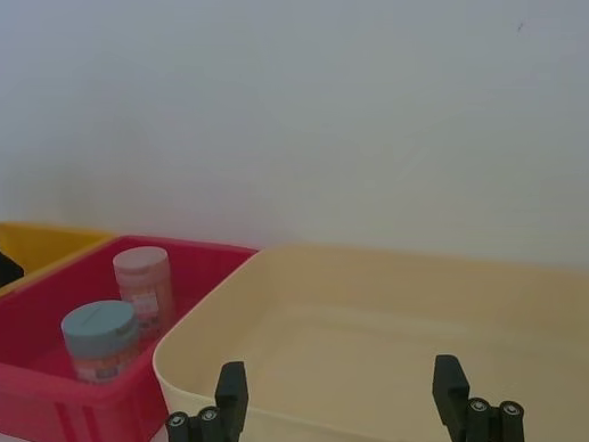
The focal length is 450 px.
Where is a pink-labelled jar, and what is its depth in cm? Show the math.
Pixel: (141, 267)
Edges: (121, 297), (171, 287)
Size in the image = √((171 − 121)² + (297 − 287)²) = 51 px
Real size ≈ 4.6 cm
Depth = focal length × real size / size in the image = 450 × 4.6 / 51 = 40.6 cm
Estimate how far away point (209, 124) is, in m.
0.456
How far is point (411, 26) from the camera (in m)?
0.363
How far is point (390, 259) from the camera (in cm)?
45.0
